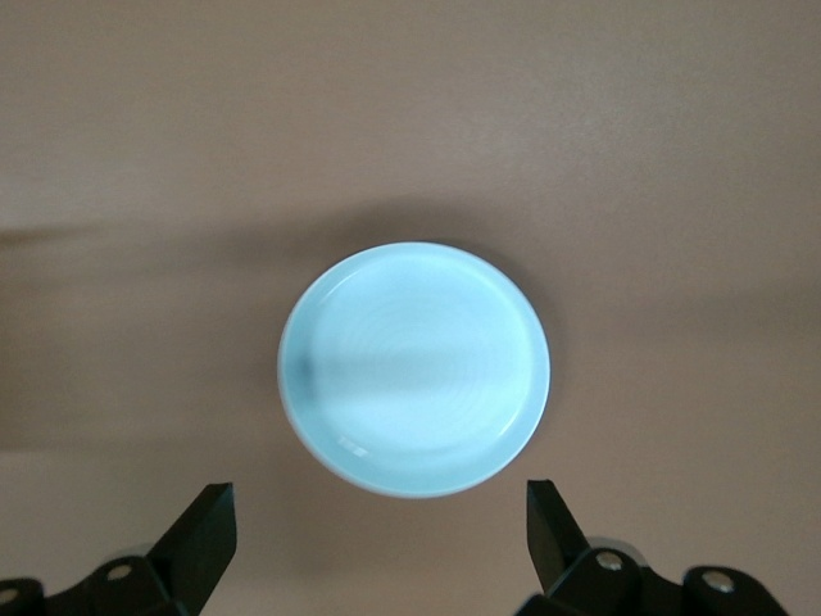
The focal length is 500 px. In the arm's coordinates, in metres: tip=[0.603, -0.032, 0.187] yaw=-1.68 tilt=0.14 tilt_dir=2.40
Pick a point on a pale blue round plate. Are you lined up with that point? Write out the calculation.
Pale blue round plate: at (414, 358)
Spot straight below the gripper: (417, 333)
Error right in the image ≈ -0.002 m
Error up in the image ≈ -0.018 m
Image right, in the arm's axes = (cos(yaw), sin(yaw)) = (cos(-1.68), sin(-1.68)) = (-0.109, -0.994)
Image up, in the arm's axes = (-sin(yaw), cos(yaw)) = (0.994, -0.109)
Move = error right × image right + error up × image up = -0.002 × (-0.109, -0.994) + (-0.018) × (0.994, -0.109) = (-0.018, 0.004) m
Goal = tip + move = (0.603, -0.032) + (-0.018, 0.004) = (0.585, -0.028) m
Length of the move = √((-0.018)² + 0.004²) = 0.018 m
Lined up (within 0.02 m)? 0.018 < 0.02, so yes
